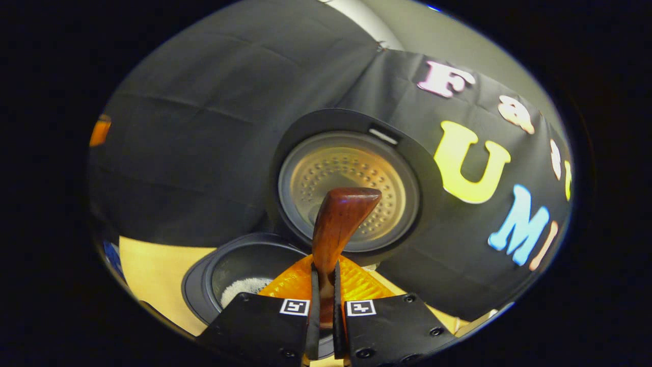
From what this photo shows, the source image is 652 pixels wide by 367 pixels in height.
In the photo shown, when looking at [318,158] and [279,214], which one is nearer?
[318,158]

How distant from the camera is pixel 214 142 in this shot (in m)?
0.502

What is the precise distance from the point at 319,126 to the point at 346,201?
0.371 feet

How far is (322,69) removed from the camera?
0.627 metres

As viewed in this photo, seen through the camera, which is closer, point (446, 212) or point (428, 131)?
point (446, 212)

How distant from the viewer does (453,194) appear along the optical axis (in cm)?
48.2

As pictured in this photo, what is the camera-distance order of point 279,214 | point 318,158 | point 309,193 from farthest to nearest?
point 279,214, point 309,193, point 318,158

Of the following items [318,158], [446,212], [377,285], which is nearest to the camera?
[377,285]

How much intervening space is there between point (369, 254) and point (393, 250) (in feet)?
0.117

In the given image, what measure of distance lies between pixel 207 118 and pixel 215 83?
16.0 centimetres

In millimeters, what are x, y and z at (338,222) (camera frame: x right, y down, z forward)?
(7, 22, 88)

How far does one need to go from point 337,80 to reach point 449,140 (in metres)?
0.662

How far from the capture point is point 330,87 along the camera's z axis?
716mm

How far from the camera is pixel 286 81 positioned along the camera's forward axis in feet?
1.844

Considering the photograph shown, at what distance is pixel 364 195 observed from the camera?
0.086 m

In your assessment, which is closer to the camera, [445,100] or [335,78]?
[445,100]

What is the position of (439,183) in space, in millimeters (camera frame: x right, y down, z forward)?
(119, -5, 142)

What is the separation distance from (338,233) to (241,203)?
73.8 cm

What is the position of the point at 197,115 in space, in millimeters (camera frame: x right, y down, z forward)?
(-475, -296, 399)

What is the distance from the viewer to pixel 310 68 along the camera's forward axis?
1.924 ft

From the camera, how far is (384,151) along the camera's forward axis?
0.153 metres

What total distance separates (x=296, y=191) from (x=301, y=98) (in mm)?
646

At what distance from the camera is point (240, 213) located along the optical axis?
2.353ft
